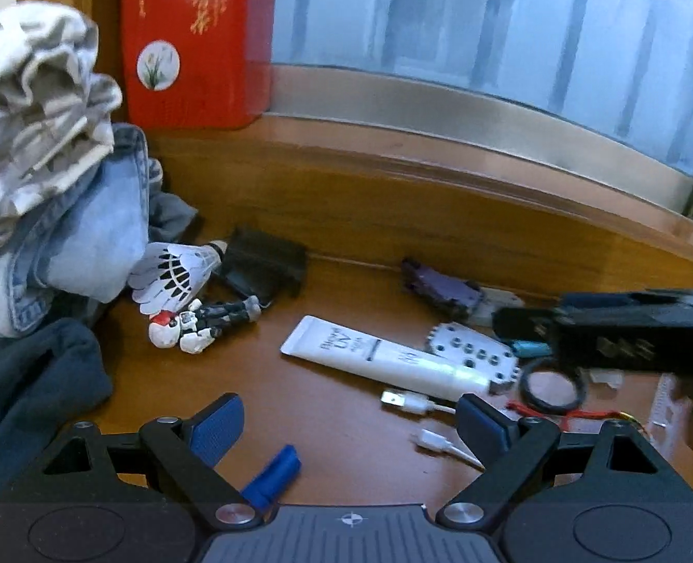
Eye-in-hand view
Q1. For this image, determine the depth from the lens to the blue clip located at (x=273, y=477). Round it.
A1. 17 cm

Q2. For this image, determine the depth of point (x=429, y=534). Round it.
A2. 5 cm

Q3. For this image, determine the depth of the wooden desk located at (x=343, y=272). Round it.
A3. 32 cm

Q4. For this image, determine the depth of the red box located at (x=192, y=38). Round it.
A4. 26 cm

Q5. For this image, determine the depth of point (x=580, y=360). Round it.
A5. 15 cm

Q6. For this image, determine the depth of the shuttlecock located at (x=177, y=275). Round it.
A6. 24 cm

